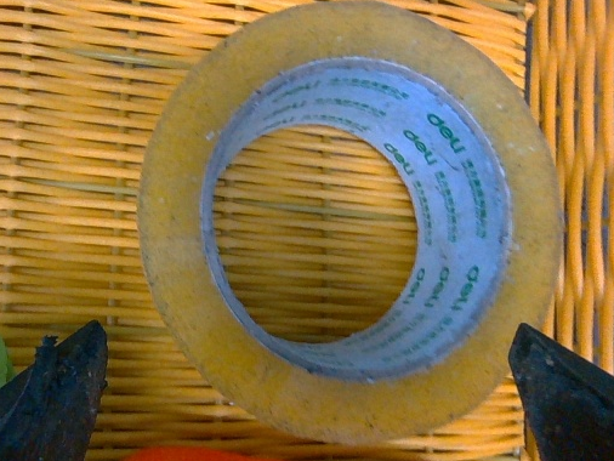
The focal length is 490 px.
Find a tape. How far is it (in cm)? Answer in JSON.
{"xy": [365, 68], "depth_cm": 12.5}
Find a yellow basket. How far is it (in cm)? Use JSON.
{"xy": [18, 111], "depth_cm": 15.3}
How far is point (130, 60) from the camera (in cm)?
16.1
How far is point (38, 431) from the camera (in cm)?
7.4
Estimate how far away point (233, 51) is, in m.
0.117
